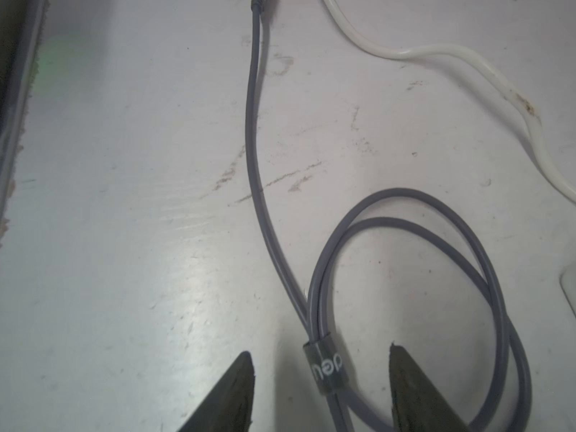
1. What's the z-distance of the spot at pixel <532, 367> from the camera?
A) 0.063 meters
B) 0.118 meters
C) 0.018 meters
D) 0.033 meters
B) 0.118 meters
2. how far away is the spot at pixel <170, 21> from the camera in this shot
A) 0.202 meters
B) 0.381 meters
A) 0.202 meters
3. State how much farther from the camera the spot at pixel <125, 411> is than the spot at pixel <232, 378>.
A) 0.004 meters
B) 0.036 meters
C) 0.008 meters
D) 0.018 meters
B) 0.036 meters
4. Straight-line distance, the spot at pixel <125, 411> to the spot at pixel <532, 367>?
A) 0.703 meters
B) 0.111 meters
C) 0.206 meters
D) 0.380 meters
C) 0.206 meters
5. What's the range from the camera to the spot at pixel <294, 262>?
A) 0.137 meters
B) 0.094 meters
A) 0.137 meters
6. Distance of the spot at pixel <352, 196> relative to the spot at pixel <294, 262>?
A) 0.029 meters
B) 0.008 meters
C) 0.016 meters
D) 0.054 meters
D) 0.054 meters
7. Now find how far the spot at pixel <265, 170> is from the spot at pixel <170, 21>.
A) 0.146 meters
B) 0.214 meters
A) 0.146 meters
